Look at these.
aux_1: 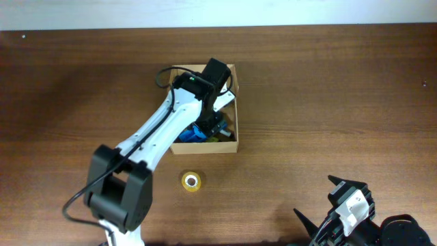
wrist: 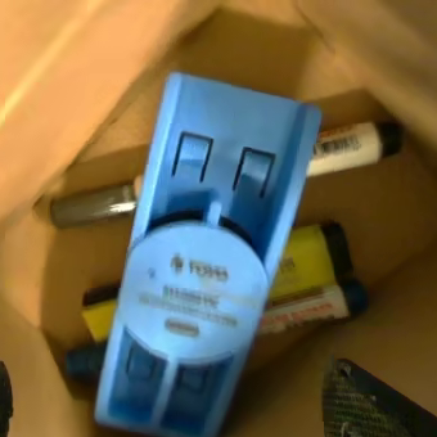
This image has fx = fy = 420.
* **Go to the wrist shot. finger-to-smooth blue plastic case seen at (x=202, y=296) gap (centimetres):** 5.5
